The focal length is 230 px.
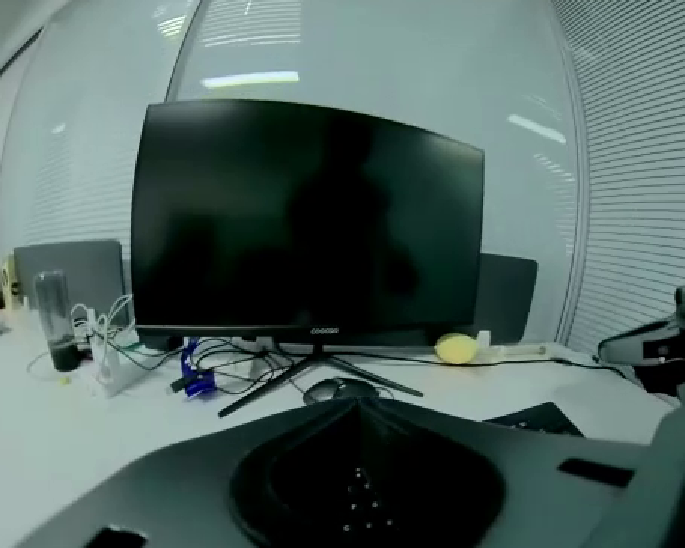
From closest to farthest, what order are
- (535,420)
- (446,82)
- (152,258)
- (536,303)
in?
1. (535,420)
2. (152,258)
3. (446,82)
4. (536,303)

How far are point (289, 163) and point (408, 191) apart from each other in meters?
0.196

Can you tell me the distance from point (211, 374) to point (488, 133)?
0.775m

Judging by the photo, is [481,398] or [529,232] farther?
[529,232]

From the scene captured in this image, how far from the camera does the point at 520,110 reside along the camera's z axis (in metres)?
0.437

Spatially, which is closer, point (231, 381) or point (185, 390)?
point (185, 390)

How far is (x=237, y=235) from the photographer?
32.1 cm

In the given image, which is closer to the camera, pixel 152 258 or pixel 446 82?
pixel 152 258

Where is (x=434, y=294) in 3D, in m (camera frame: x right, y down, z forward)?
(0.168, 0.036, 0.393)

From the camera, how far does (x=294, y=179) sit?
328 mm

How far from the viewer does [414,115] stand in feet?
1.484

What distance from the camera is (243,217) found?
0.321 meters

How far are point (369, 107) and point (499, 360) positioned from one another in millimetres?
643

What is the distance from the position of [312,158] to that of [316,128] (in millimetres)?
51

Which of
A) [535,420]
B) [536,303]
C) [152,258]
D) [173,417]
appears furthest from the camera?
[536,303]

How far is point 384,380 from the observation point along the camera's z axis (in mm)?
354

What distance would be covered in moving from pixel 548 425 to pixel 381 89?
69.6 centimetres

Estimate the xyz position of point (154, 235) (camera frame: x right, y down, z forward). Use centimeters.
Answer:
(-28.6, -6.1, 29.3)

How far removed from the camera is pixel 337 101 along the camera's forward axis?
450 millimetres

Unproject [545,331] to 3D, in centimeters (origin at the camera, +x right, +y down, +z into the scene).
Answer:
(62.0, 17.2, 53.0)

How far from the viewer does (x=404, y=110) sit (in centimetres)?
45.1

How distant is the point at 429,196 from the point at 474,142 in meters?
0.265

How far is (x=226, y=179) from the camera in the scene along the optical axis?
309mm
